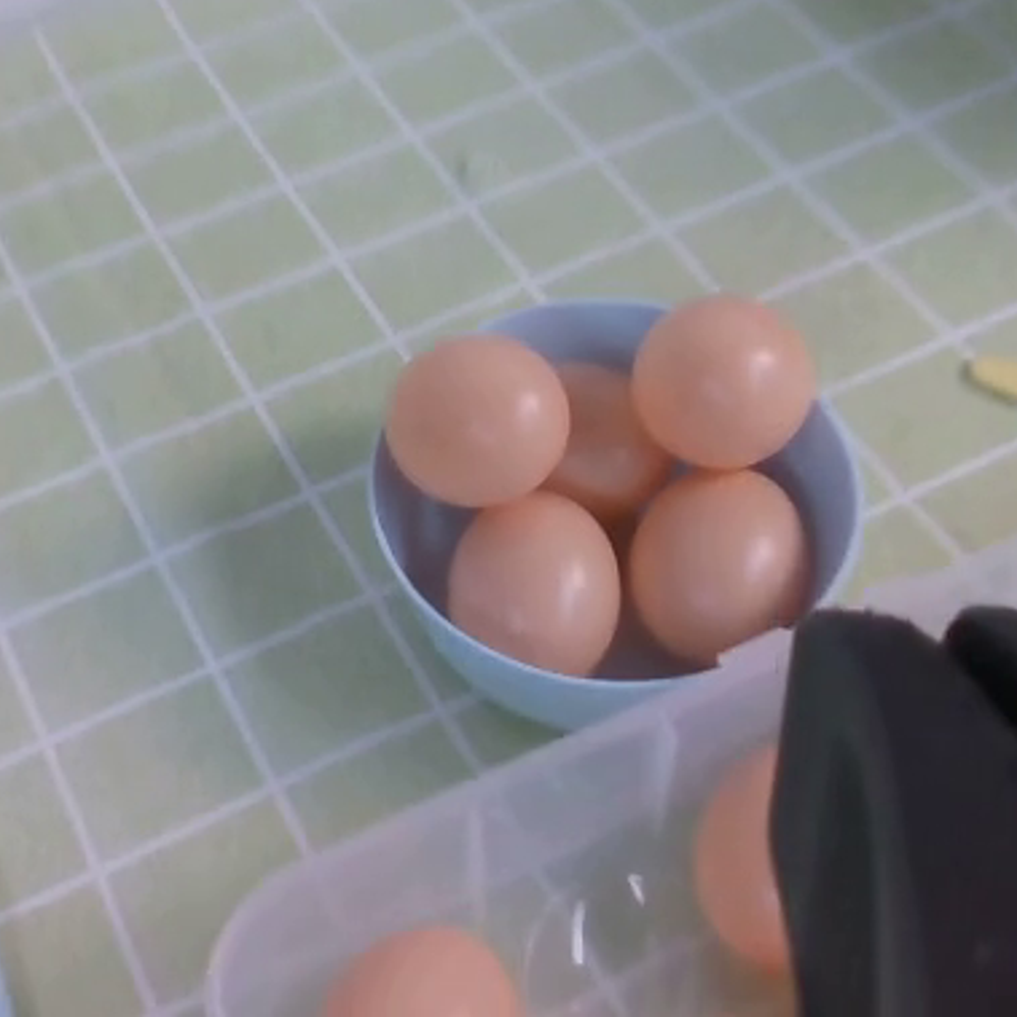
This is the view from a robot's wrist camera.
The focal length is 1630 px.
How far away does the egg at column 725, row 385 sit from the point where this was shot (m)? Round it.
0.41 m, roughly.
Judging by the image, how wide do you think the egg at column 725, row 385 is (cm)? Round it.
Something like 4 cm.
